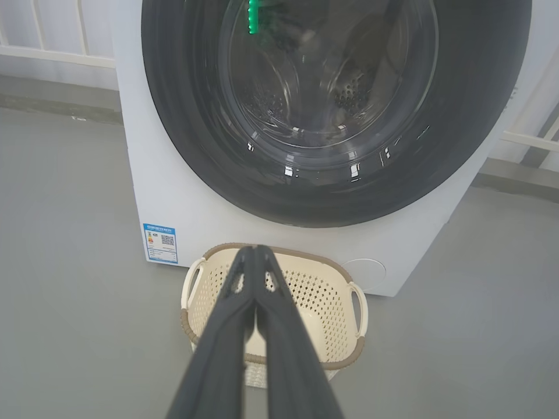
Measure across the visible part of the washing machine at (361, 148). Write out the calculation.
Actual size: about 56.5 cm
Endpoints: (128, 148), (489, 148)
Size in the image = 489 - 128 = 361 px
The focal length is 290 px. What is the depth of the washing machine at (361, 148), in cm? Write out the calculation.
Depth = focal length * actual size / size in the image = 290 * 56.5 / 361 = 45.4 cm
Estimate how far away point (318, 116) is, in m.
0.440
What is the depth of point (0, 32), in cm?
96.6
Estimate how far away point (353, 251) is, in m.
0.558
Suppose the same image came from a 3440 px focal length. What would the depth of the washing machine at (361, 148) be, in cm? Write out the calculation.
Depth = focal length * actual size / size in the image = 3440 * 56.5 / 361 = 538.4 cm
